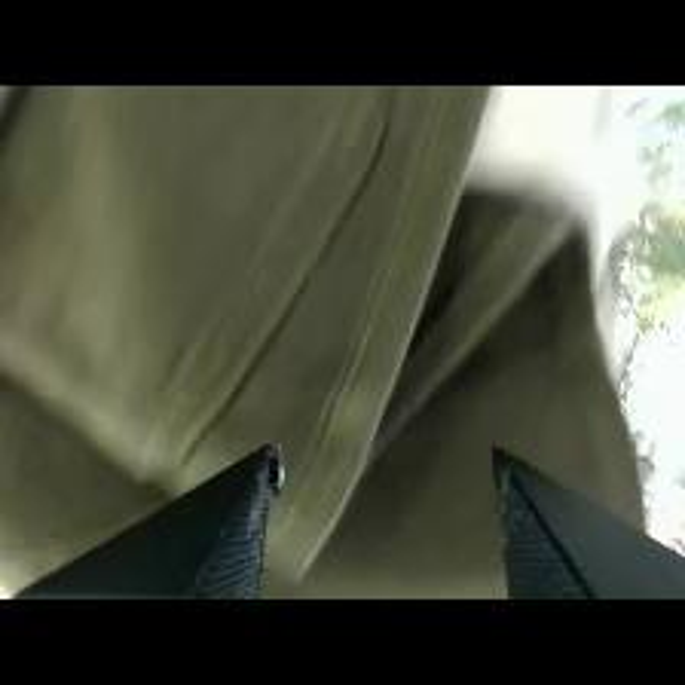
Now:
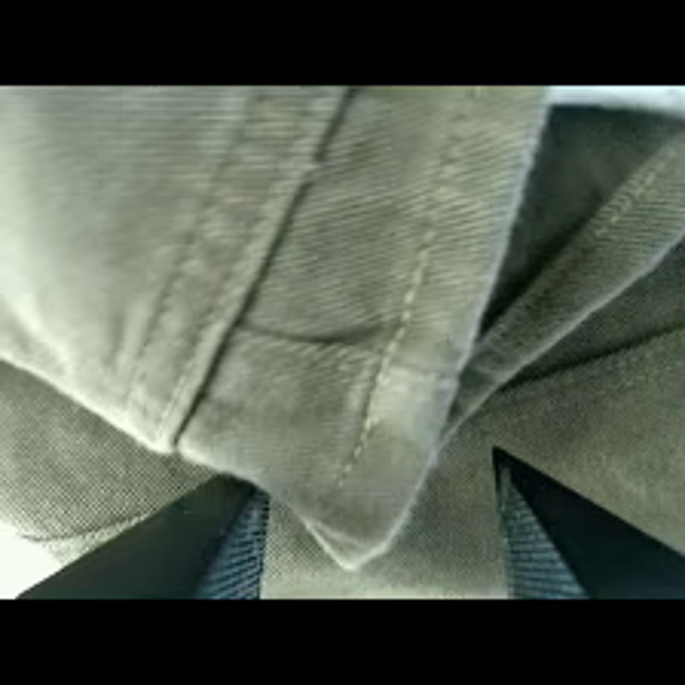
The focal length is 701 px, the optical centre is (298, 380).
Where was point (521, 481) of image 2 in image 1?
on the gripper
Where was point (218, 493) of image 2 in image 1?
on the gripper
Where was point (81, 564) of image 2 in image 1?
on the gripper
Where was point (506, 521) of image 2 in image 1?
on the gripper
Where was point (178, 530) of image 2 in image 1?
on the gripper
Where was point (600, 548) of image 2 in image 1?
on the gripper
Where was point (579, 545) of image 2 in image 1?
on the gripper
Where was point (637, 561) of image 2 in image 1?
on the gripper
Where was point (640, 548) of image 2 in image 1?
on the gripper
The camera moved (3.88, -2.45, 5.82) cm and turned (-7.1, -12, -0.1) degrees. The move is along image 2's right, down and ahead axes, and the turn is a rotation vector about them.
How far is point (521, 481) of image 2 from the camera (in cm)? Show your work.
Match in image 1: it moves with the camera, so can't triangulate
Estimated depth ≈ 14.4 cm
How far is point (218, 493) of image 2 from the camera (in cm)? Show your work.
Match in image 1: it moves with the camera, so can't triangulate
Estimated depth ≈ 13.6 cm
